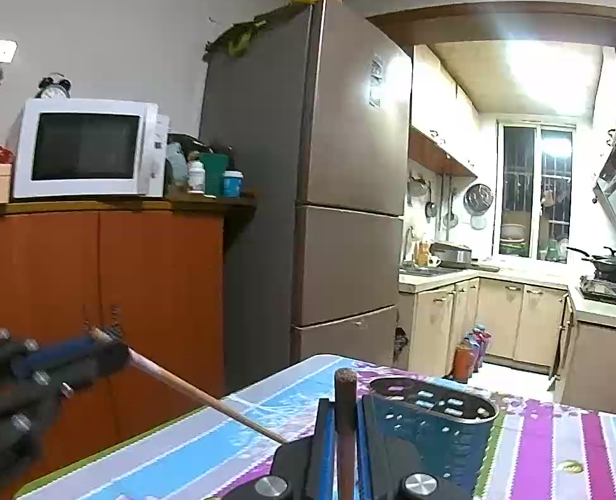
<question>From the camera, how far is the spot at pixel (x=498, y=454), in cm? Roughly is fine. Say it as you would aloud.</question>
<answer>Forty-seven centimetres.</answer>
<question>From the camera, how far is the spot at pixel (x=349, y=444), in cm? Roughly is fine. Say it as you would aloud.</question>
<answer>Eleven centimetres.</answer>
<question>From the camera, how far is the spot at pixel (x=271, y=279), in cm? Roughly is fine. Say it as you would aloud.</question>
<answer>One hundred sixteen centimetres.</answer>
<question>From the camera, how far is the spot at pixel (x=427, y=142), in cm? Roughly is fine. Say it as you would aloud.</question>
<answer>Two hundred thirty-five centimetres.</answer>
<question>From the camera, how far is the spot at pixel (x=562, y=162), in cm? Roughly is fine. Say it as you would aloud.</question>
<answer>Three hundred three centimetres.</answer>
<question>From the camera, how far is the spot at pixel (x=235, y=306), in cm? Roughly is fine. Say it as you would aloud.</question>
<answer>One hundred twenty-seven centimetres.</answer>
